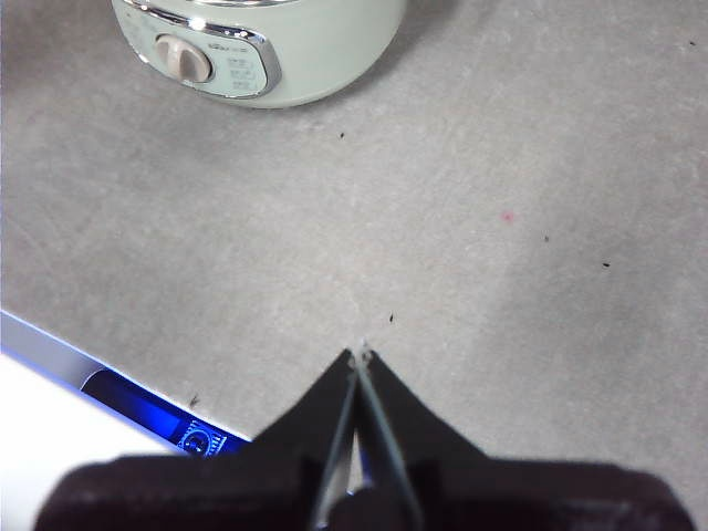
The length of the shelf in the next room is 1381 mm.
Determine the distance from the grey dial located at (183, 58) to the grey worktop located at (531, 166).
approx. 29.5 cm
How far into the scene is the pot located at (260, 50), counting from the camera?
approx. 34.0 cm
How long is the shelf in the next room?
The shelf in the next room is 1381 mm long.
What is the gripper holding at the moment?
Nothing
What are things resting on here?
A mottled grey surface
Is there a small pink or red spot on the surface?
Yes, there is a small pinkish-red spot on it.
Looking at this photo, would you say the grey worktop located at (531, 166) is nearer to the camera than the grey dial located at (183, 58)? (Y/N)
N
